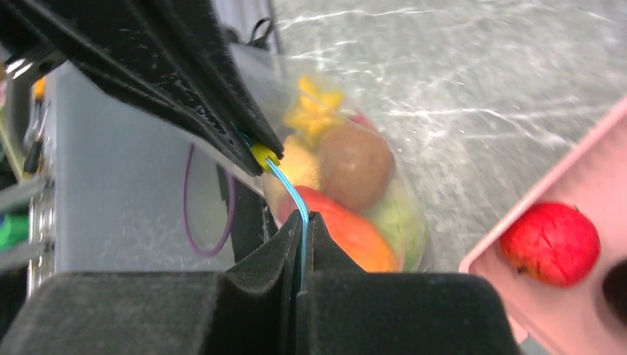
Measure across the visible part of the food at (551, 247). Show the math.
Physical size ≈ 6.4 cm
Opposite edges: (526, 273), (584, 215)
Apparent size = √((584 - 526)² + (273 - 215)²) = 82 px
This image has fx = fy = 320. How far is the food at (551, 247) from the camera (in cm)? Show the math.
Distance from the camera = focal length · physical size / apparent size = 320 · 6.4 / 82 = 25.0 cm
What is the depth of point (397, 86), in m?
0.384
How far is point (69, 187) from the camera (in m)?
0.590
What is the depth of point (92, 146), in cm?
58.3
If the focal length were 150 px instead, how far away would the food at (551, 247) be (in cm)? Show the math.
Distance from the camera = focal length · physical size / apparent size = 150 · 6.4 / 82 = 11.7 cm
